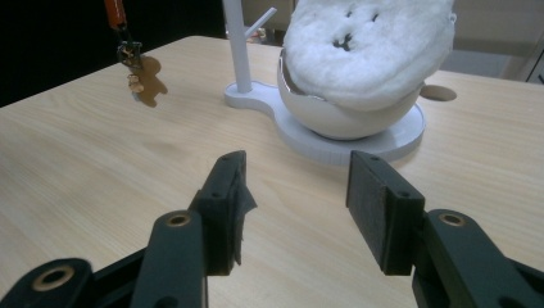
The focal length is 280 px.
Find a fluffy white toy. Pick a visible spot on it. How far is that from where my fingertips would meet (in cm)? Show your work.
Where the fingertips would meet: pixel (293, 170), depth ≈ 11.2 cm
Fluffy white toy: pixel (367, 46), depth ≈ 21.1 cm
Forward = object depth − fingertip depth = 21.1 − 11.2 = 9.9 cm
Right of the fingertips ≈ 6.4 cm
Down from the fingertips ≈ -8.8 cm
Straight-line distance = √(forward² + right² + down²) = √(9.9² + 6.4² + (-8.8)²) = 14.7 cm
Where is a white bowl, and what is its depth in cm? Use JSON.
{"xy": [340, 123], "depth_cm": 23.9}
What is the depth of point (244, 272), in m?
0.192
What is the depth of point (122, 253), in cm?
21.1
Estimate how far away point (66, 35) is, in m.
0.684
